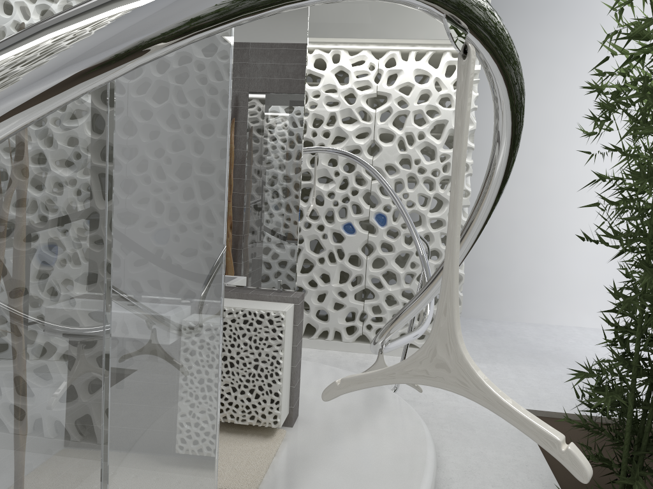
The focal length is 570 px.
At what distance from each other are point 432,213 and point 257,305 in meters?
2.84

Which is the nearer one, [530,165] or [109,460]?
[109,460]

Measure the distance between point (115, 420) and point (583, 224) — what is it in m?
7.55

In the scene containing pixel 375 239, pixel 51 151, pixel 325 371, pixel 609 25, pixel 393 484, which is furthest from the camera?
pixel 609 25

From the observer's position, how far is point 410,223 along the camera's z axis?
4.59 m

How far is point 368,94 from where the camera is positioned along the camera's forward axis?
5713mm

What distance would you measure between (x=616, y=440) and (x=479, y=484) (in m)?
0.81

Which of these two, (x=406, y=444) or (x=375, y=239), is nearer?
(x=406, y=444)

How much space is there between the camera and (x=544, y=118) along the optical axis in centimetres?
763

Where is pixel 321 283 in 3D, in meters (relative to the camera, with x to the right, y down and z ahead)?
(-0.05, 0.41, 5.97)

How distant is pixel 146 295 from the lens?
1.42 metres

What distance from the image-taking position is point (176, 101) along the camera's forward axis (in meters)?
1.52

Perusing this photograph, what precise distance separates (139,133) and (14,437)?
762 millimetres

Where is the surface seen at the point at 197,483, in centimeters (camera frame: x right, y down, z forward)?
(-43, 80, 189)

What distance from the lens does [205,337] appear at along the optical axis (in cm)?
186

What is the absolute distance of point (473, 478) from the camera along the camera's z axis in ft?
11.1

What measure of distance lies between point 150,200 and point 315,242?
6.82 meters

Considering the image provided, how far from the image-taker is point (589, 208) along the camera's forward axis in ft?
25.1

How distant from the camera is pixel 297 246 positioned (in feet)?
12.0

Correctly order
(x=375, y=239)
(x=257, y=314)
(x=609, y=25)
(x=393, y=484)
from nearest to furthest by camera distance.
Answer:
(x=393, y=484)
(x=257, y=314)
(x=375, y=239)
(x=609, y=25)

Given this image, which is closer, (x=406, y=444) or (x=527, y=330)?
(x=406, y=444)

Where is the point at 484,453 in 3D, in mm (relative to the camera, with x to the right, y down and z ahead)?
(1050, 1383, 3746)

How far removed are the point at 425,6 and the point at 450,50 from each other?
525cm
